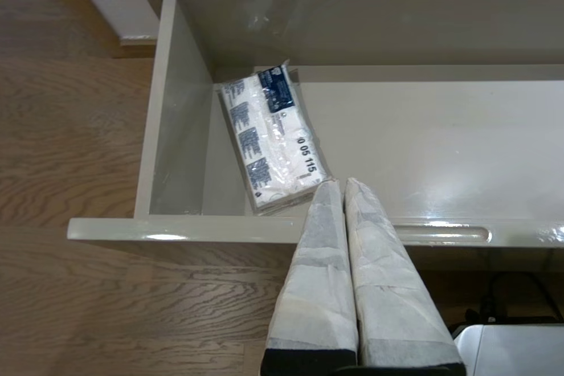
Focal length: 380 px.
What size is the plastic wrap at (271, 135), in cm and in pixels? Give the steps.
Real span ≈ 19.4 cm
Opposite edges: (251, 76), (295, 203)
Span in the image = √((295 - 251)² + (203 - 76)²) = 134 px
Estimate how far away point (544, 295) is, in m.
0.843
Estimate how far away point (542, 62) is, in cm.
54.6
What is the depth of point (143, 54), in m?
1.055
